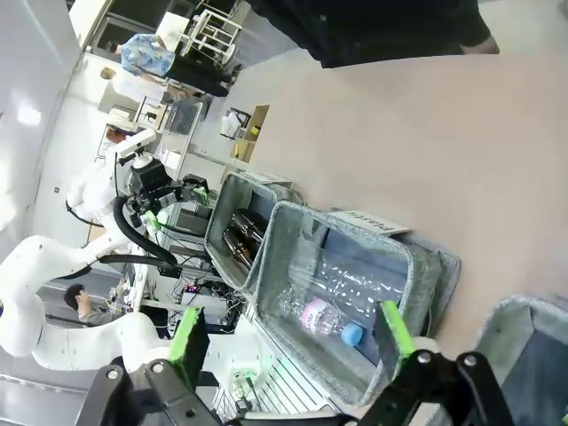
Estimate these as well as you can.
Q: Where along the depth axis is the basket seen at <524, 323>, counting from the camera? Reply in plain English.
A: The camera is 26.4 cm from the basket seen at <524, 323>.
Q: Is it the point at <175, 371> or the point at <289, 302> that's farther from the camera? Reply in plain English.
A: The point at <289, 302> is the more distant one.
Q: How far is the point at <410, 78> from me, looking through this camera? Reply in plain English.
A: That's 49.4 cm.
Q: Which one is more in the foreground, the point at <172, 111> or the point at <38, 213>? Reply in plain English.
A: The point at <172, 111>, by the look of it.
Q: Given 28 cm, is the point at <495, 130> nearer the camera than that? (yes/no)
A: No.
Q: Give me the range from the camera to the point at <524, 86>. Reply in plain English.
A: About 31.7 cm from the camera.
